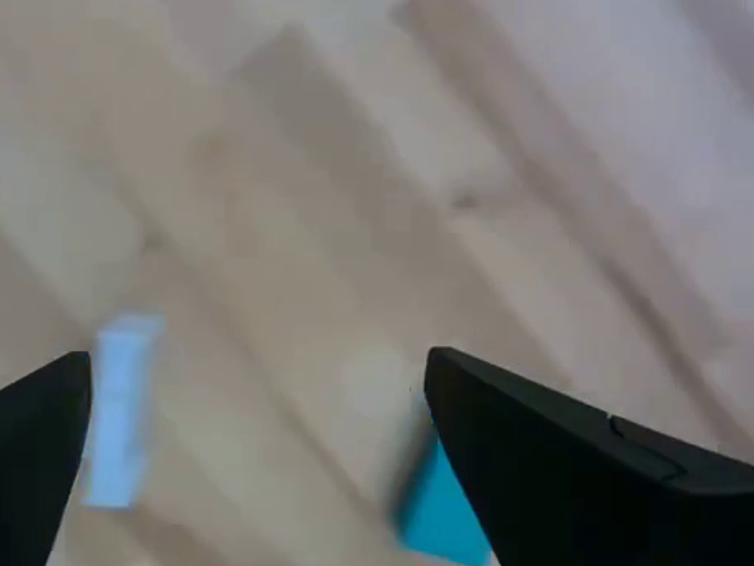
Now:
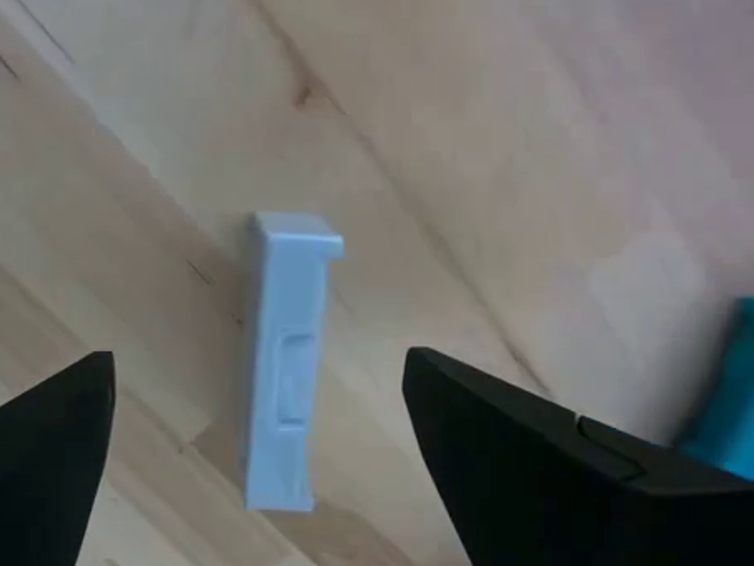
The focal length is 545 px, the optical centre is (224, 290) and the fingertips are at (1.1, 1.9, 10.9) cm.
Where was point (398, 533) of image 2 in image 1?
[220, 544]
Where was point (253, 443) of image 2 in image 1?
[96, 448]
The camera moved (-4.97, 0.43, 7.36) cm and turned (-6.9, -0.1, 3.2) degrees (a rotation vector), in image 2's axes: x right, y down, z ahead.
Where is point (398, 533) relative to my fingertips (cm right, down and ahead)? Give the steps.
Match in image 1: (220, 544)
Lens distortion: small
Corrected for the turn = (220, 544) rotated by (6.9, 0.1, -3.2) degrees = (233, 468)
Shift in x = 233 - 398 = -165 px
Pixels from centre = 233 - 224 = 9 px
Depth = (focal length * move right - pixels from centre * move ahead) / shift = (545 * (-4.97) - 9 * 7.36) / (-165) = (-2708.65 - 66.24) / (-165) = -2774.89 / (-165) = 16.8 cm
Right of the camera = (x - centre x) * depth / focal length = (398 - 224) * 16.8 / 545 = 5.4 cm
Down from the camera = (y - centre y) * depth / focal length = (533 - 290) * 16.8 / 545 = 7.5 cm
From the fingertips = (right, down, depth) - fingertips = (5.4, 7.5, 16.8) - (1.1, 1.9, 10.9) = (4.3, 5.6, 5.9) cm
Between the fingers? no
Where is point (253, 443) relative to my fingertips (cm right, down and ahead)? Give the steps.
Match in image 1: (96, 448)
Lens distortion: small
Corrected for the turn = (96, 448) rotated by (6.9, 0.1, -3.2) degrees = (107, 386)
Shift in x = 107 - 253 = -146 px
Pixels from centre = 107 - 224 = -117 px
Depth = (focal length * move right - pixels from centre * move ahead) / shift = (545 * (-4.97) - (-117) * 7.36) / (-146) = (-2708.65 - (-861.12)) / (-146) = -1847.53 / (-146) = 12.7 cm
Right of the camera = (x - centre x) * depth / focal length = (253 - 224) * 12.7 / 545 = 0.7 cm
Down from the camera = (y - centre y) * depth / focal length = (443 - 290) * 12.7 / 545 = 3.6 cm
From the fingertips = (right, down, depth) - fingertips = (0.7, 3.6, 12.7) - (1.1, 1.9, 10.9) = (-0.4, 1.7, 1.8) cm
Between the fingers? no
